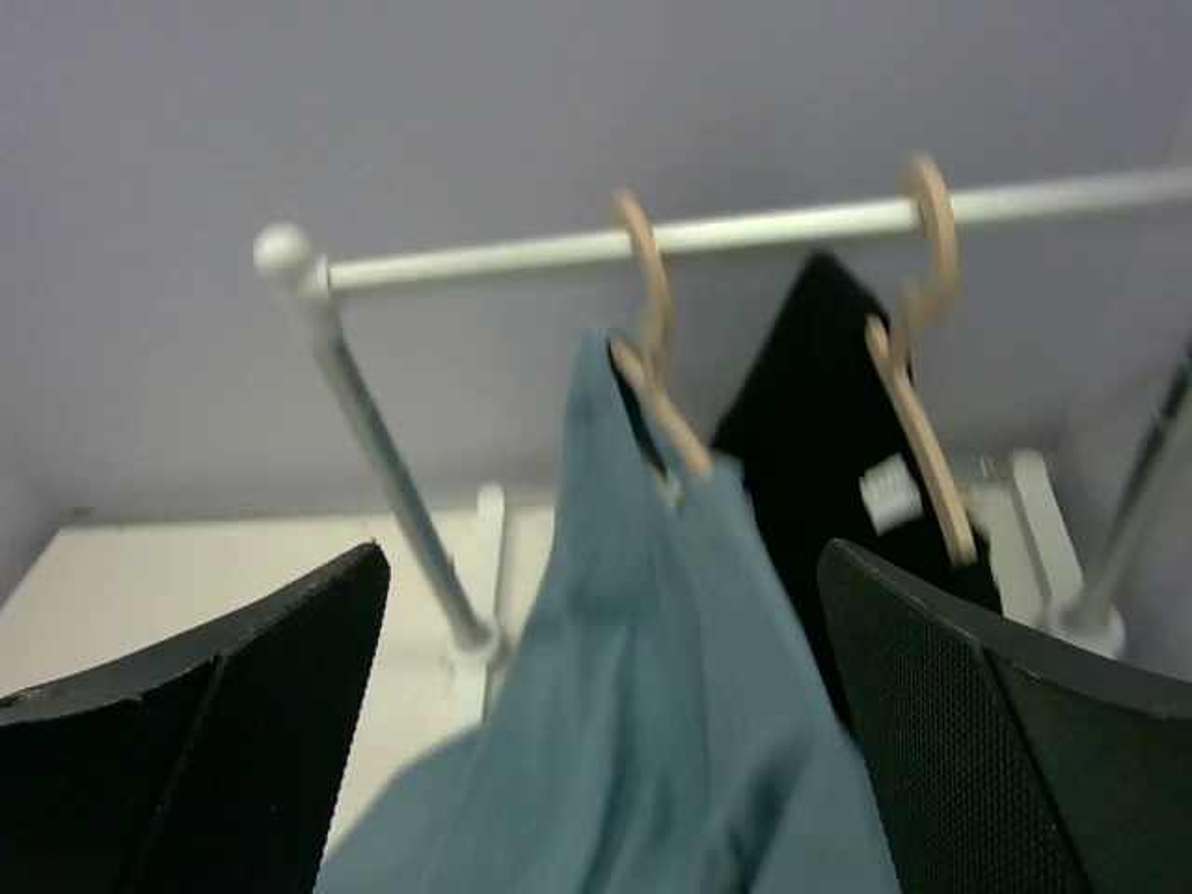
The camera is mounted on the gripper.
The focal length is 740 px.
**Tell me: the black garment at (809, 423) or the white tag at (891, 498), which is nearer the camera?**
The white tag.

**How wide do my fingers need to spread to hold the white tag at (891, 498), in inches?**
1.2 in.

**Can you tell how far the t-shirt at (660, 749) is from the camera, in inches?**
22.3 in.

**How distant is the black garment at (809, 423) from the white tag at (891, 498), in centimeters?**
17.2 cm.

